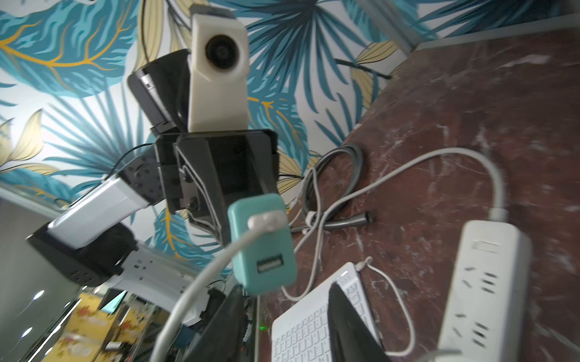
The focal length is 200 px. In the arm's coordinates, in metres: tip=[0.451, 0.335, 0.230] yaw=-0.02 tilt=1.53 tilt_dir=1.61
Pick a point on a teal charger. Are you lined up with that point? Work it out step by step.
Teal charger: at (264, 264)
Going straight down, the gripper lands at: (286, 294)
Offset right in the picture ≈ 0.008 m (measured parallel to the ground, though from here the point appears left of the landing spot)
Offset up in the picture ≈ 0.002 m
Picture right, in the arm's axes = (cos(yaw), sin(yaw)) = (cos(-0.02), sin(-0.02)) = (1.000, -0.020)
Picture up, in the arm's axes = (-sin(yaw), cos(yaw)) = (0.020, 1.000)
Move = offset right × picture right + offset up × picture up = 0.008 × (1.000, -0.020) + 0.002 × (0.020, 1.000) = (0.008, 0.002) m
Goal = tip + move = (0.451, 0.335) + (0.008, 0.002) = (0.459, 0.337) m
Length of the move = √(0.008² + 0.002²) = 0.008 m
Lined up (within 0.02 m)? 0.008 < 0.02, so yes
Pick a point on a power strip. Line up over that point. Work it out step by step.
Power strip: at (486, 299)
Going straight down, the gripper lands at: (286, 294)
Offset right in the picture ≈ 0.043 m
Offset up in the picture ≈ 0.046 m (measured parallel to the ground, though from here the point appears below the landing spot)
Picture right, in the arm's axes = (cos(yaw), sin(yaw)) = (cos(-0.02), sin(-0.02)) = (1.000, -0.020)
Picture up, in the arm's axes = (-sin(yaw), cos(yaw)) = (0.020, 1.000)
Move = offset right × picture right + offset up × picture up = 0.043 × (1.000, -0.020) + 0.046 × (0.020, 1.000) = (0.044, 0.045) m
Goal = tip + move = (0.451, 0.335) + (0.044, 0.045) = (0.495, 0.380) m
Length of the move = √(0.044² + 0.045²) = 0.063 m
Lined up already (within 0.02 m)? 0.063 ≥ 0.02, so no
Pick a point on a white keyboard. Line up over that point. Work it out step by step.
White keyboard: at (301, 341)
Going straight down, the gripper lands at: (286, 294)
Offset right in the picture ≈ -0.237 m (measured parallel to the ground, though from here the point appears right of the landing spot)
Offset up in the picture ≈ 0.117 m (measured parallel to the ground, though from here the point appears below the landing spot)
Picture right, in the arm's axes = (cos(yaw), sin(yaw)) = (cos(-0.02), sin(-0.02)) = (1.000, -0.020)
Picture up, in the arm's axes = (-sin(yaw), cos(yaw)) = (0.020, 1.000)
Move = offset right × picture right + offset up × picture up = -0.237 × (1.000, -0.020) + 0.117 × (0.020, 1.000) = (-0.235, 0.122) m
Goal = tip + move = (0.451, 0.335) + (-0.235, 0.122) = (0.216, 0.457) m
Length of the move = √((-0.235)² + 0.122²) = 0.265 m
Lined up already (within 0.02 m)? 0.265 ≥ 0.02, so no
